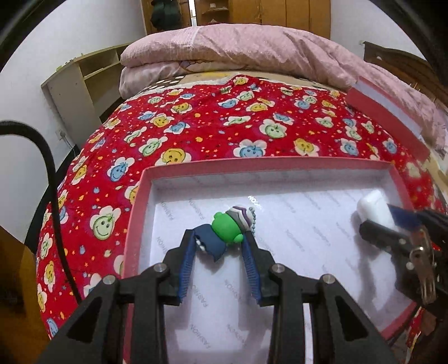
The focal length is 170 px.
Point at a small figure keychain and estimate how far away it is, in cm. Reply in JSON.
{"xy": [227, 228], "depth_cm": 11.5}
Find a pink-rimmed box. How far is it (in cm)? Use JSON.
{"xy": [304, 201], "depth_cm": 14.4}
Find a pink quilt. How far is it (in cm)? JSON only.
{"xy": [282, 49], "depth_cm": 43.0}
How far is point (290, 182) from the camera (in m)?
0.151
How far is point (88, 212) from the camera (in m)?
0.151
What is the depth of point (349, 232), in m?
0.123
